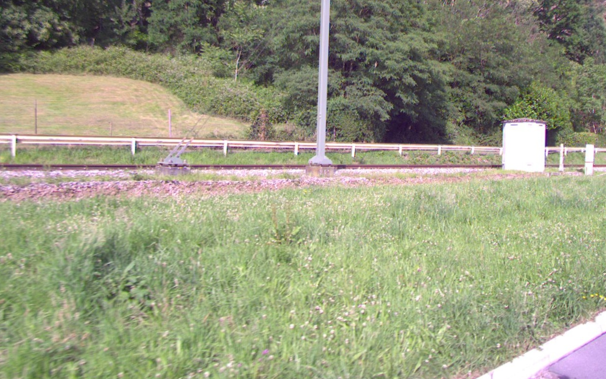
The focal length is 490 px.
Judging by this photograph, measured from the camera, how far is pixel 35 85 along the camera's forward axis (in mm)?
34892

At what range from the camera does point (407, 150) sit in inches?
1371

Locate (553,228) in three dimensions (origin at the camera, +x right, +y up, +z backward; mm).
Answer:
(4247, -635, -8105)

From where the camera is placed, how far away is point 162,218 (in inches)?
274

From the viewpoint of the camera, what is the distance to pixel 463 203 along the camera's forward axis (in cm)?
959

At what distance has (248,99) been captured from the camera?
34.2 metres

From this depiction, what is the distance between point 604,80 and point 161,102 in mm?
52449

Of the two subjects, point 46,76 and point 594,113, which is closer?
point 46,76

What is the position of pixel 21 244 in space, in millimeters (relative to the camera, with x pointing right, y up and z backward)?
(-2860, -526, -5225)

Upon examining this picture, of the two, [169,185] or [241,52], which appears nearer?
[169,185]

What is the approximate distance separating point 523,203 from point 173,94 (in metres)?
31.8

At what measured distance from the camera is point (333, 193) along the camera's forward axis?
1135 centimetres

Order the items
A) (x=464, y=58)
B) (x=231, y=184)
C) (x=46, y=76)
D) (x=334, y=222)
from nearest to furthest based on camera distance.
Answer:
(x=334, y=222), (x=231, y=184), (x=46, y=76), (x=464, y=58)

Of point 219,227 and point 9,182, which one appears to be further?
point 9,182

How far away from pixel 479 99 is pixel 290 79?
19.4m

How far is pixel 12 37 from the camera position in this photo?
39.2 m

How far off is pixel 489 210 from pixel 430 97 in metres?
28.9

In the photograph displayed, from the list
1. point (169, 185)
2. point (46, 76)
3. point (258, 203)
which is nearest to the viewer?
point (258, 203)

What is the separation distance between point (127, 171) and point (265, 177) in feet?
11.9

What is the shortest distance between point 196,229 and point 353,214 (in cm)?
287

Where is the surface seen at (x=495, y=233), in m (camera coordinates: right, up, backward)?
(2.98, -0.65, -7.47)

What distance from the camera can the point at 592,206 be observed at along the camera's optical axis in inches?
412

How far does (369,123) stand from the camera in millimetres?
33333
